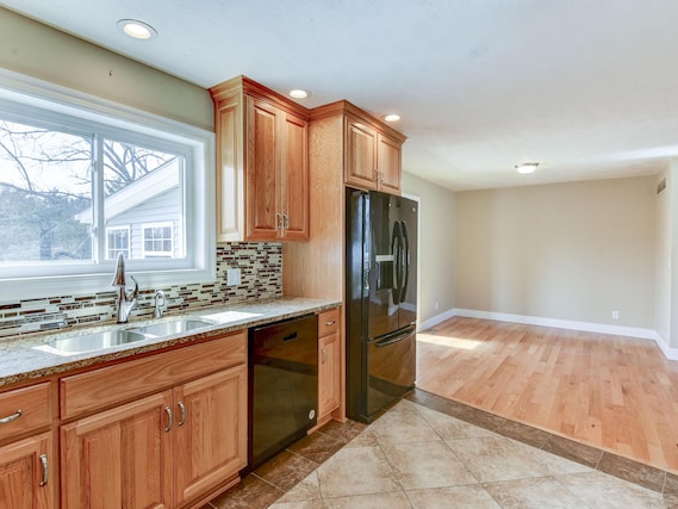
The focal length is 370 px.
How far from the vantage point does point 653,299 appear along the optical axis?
5367 mm

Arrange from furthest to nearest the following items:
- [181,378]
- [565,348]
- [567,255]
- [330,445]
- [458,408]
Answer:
[567,255], [565,348], [458,408], [330,445], [181,378]

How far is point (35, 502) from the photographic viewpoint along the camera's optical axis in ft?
4.04

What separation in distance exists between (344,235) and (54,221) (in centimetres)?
174

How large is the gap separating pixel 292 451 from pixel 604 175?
5.62 metres

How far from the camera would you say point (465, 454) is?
2356 millimetres

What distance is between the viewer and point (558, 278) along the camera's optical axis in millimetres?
6018

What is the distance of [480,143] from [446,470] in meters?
2.99

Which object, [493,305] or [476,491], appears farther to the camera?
[493,305]

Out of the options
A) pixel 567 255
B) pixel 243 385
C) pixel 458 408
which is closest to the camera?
pixel 243 385

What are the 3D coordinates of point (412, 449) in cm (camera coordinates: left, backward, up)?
(-47, -240, -126)

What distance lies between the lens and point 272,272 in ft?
9.80

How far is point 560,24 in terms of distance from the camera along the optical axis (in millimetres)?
1788

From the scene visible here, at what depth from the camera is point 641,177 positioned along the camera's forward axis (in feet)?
17.8

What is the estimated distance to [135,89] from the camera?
2106 millimetres

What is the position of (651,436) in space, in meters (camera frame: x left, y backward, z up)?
(-2.15, -2.63, -1.26)

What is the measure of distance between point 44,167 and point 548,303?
261 inches

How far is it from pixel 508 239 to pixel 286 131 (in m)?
5.03

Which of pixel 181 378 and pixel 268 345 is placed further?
pixel 268 345

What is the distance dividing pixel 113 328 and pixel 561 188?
6.37 meters

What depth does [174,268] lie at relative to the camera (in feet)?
7.82

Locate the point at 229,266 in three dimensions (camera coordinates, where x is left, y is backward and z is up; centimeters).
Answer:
(80, -265, -9)

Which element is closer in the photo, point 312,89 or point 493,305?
point 312,89
